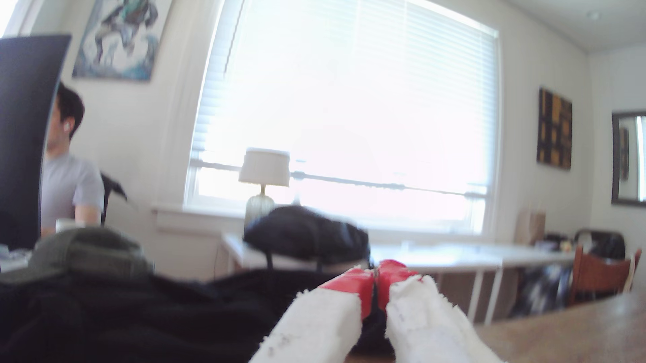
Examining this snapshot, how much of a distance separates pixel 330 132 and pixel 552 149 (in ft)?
5.70

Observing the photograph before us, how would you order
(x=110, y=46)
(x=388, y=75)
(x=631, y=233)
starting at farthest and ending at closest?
(x=631, y=233) > (x=388, y=75) > (x=110, y=46)

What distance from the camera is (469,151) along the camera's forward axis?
240.5 centimetres

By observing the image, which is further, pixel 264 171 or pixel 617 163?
pixel 617 163

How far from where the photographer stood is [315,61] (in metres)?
2.08

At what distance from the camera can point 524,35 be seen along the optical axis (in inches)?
102.92

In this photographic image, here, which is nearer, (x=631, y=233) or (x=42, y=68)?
(x=42, y=68)

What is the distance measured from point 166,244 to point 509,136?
215.8cm

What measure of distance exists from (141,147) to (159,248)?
0.49 meters

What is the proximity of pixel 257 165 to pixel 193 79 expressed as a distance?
0.56 metres

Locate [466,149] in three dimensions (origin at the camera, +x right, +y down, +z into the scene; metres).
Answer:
(0.764, -0.246, 2.397)

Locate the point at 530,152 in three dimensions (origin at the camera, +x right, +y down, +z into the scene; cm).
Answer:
(132.1, -26.2, 260.1)

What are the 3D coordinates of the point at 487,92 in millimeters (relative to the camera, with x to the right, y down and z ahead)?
(950, -627, 2464)

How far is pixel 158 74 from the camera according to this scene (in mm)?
1777

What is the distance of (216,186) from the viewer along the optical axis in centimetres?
191.5

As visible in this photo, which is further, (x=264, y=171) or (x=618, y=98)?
(x=618, y=98)

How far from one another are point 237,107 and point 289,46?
42.4cm

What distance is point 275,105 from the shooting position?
2.01 meters

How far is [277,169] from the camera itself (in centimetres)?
178.9

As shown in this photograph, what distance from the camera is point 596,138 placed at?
2.93 metres

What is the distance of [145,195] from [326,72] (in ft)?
3.65

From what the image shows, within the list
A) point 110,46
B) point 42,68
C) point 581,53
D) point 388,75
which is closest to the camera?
point 42,68

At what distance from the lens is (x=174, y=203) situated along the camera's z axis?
5.967 feet
